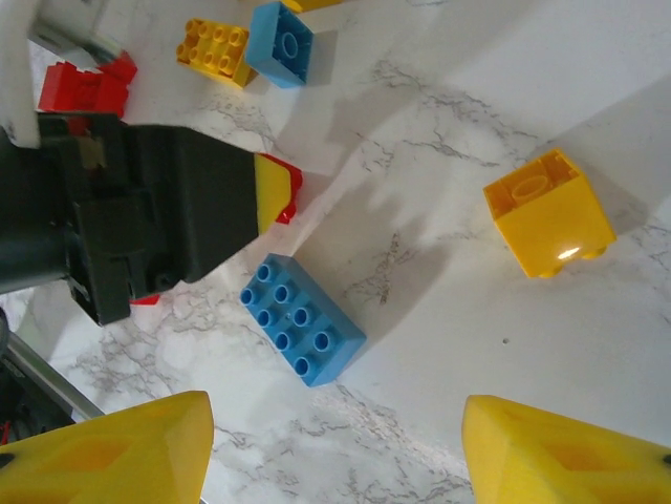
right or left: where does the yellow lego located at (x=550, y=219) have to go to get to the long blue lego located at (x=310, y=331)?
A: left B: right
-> A
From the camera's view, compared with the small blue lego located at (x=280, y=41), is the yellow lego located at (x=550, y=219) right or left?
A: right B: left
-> A
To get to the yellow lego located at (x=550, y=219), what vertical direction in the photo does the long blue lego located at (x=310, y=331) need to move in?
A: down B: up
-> B
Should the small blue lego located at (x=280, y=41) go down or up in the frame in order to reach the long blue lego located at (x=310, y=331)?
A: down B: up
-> A
